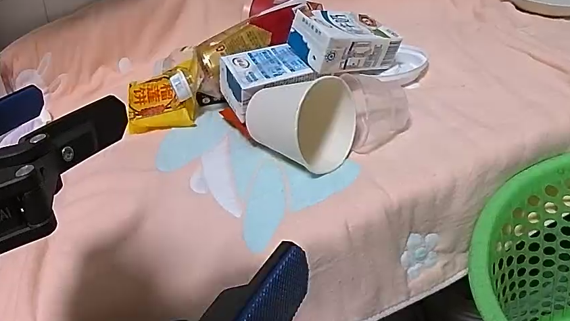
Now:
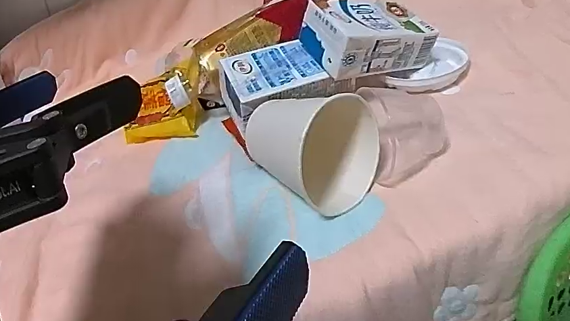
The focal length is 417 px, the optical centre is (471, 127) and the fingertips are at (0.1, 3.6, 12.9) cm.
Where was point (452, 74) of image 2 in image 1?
[413, 71]
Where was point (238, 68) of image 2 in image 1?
[237, 63]
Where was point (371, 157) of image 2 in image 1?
[349, 131]
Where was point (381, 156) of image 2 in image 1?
[356, 131]
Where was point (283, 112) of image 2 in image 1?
[278, 95]
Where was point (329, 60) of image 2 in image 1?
[314, 58]
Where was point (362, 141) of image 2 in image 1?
[342, 118]
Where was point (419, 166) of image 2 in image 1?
[388, 138]
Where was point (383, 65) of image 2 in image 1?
[357, 63]
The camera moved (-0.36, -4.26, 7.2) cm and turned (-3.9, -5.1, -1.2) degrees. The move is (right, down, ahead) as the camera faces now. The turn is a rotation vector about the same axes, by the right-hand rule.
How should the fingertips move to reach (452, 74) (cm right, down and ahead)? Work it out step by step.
In image 1: (413, 71)
Lens distortion: small
Without the rotation = (413, 71) rotated by (3.9, 5.1, 1.2) degrees = (452, 42)
Parallax in y = 42 - 74 = -32 px
Pixels from centre = 42 - 127 = -85 px
Depth = (focal length * move down - pixels from centre * move ahead) / parallax = (417 * (-4.26) - (-85) * 7.2) / (-32) = (-1776.42 - (-612)) / (-32) = -1164.42 / (-32) = 36.4 cm
Right of the camera = (x - centre x) * depth / focal length = (452 - 471) * 36.4 / 417 = -1.7 cm
Down from the camera = (y - centre y) * depth / focal length = (74 - 127) * 36.4 / 417 = -4.6 cm
From the fingertips = (right, down, depth) - fingertips = (-1.7, -4.6, 36.4) - (0.1, 3.6, 12.9) = (-1.8, -8.2, 23.5) cm
Between the fingers? no
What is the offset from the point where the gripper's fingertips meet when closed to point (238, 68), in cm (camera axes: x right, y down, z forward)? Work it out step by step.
In image 1: (237, 63)
Lens distortion: too large to triangulate
Estimated depth ≈ 29.8 cm
Right of the camera ≈ -18.9 cm
Down from the camera ≈ -4.8 cm
From the fingertips = (right, down, depth) - fingertips = (-18.9, -4.8, 29.8) - (0.1, 3.6, 12.9) = (-19.0, -8.4, 16.9) cm
Between the fingers? no
